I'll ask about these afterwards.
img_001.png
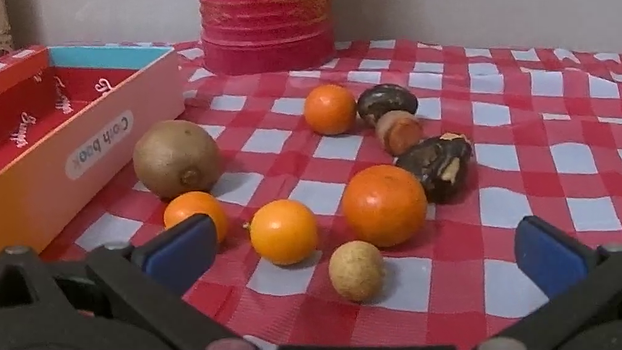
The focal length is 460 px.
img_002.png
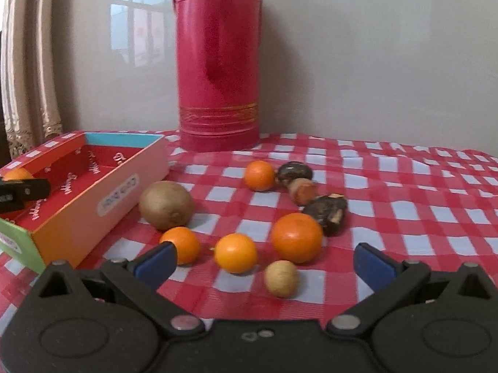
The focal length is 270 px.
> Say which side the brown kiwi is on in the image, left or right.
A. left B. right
A
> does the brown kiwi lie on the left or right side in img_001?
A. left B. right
A
